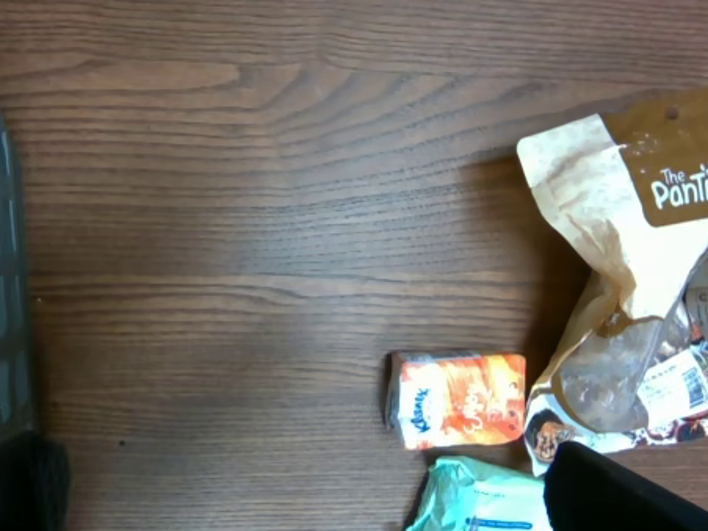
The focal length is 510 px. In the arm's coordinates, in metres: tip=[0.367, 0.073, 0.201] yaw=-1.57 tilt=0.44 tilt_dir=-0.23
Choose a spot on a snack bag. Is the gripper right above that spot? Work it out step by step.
Snack bag: at (455, 392)
Where the gripper would land: (262, 330)
Error right in the picture ~ 0.109 m
Error up in the picture ~ -0.032 m
Picture right, in the arm's axes = (cos(yaw), sin(yaw)) = (cos(-1.57), sin(-1.57)) = (0.001, -1.000)
Picture up, in the arm's axes = (-sin(yaw), cos(yaw)) = (1.000, 0.001)
Move = error right * picture right + error up * picture up = 0.109 * (0.001, -1.000) + (-0.032) * (1.000, 0.001) = (-0.032, -0.109) m
New position = tip + move = (0.367, 0.073) + (-0.032, -0.109) = (0.335, -0.036) m
Distance to move = sqrt((-0.032)**2 + (-0.109)**2) = 0.114 m
Lined up (within 0.02 m)? 0.114 >= 0.02, so no
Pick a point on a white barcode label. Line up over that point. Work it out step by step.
White barcode label: at (674, 393)
Where the gripper would land: (262, 330)
Error right in the picture ~ 0.246 m
Error up in the picture ~ -0.035 m
Picture right, in the arm's axes = (cos(yaw), sin(yaw)) = (cos(-1.57), sin(-1.57)) = (0.001, -1.000)
Picture up, in the arm's axes = (-sin(yaw), cos(yaw)) = (1.000, 0.001)
Move = error right * picture right + error up * picture up = 0.246 * (0.001, -1.000) + (-0.035) * (1.000, 0.001) = (-0.035, -0.246) m
New position = tip + move = (0.367, 0.073) + (-0.035, -0.246) = (0.332, -0.173) m
Distance to move = sqrt((-0.035)**2 + (-0.246)**2) = 0.248 m
Lined up before the move (within 0.02 m)? 0.248 >= 0.02, so no
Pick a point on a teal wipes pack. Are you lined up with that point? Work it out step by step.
Teal wipes pack: at (480, 525)
Where the gripper would land: (262, 330)
Error right in the picture ~ 0.126 m
Error up in the picture ~ -0.111 m
Picture right, in the arm's axes = (cos(yaw), sin(yaw)) = (cos(-1.57), sin(-1.57)) = (0.001, -1.000)
Picture up, in the arm's axes = (-sin(yaw), cos(yaw)) = (1.000, 0.001)
Move = error right * picture right + error up * picture up = 0.126 * (0.001, -1.000) + (-0.111) * (1.000, 0.001) = (-0.111, -0.126) m
New position = tip + move = (0.367, 0.073) + (-0.111, -0.126) = (0.256, -0.053) m
Distance to move = sqrt((-0.111)**2 + (-0.126)**2) = 0.168 m
Lined up (within 0.02 m)? 0.168 >= 0.02, so no
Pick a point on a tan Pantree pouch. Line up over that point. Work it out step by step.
Tan Pantree pouch: at (642, 173)
Where the gripper would land: (262, 330)
Error right in the picture ~ 0.182 m
Error up in the picture ~ 0.086 m
Picture right, in the arm's axes = (cos(yaw), sin(yaw)) = (cos(-1.57), sin(-1.57)) = (0.001, -1.000)
Picture up, in the arm's axes = (-sin(yaw), cos(yaw)) = (1.000, 0.001)
Move = error right * picture right + error up * picture up = 0.182 * (0.001, -1.000) + 0.086 * (1.000, 0.001) = (0.086, -0.182) m
New position = tip + move = (0.367, 0.073) + (0.086, -0.182) = (0.453, -0.109) m
Distance to move = sqrt(0.086**2 + (-0.182)**2) = 0.201 m
Lined up before the move (within 0.02 m)? 0.201 >= 0.02, so no
